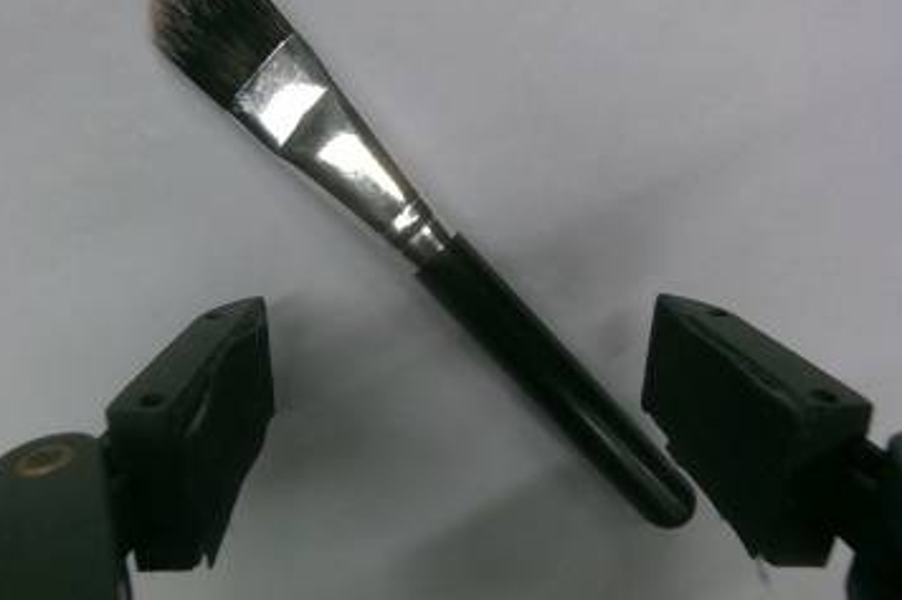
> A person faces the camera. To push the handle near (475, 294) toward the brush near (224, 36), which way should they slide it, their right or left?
right
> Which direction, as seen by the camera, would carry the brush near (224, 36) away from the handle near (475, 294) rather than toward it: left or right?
left
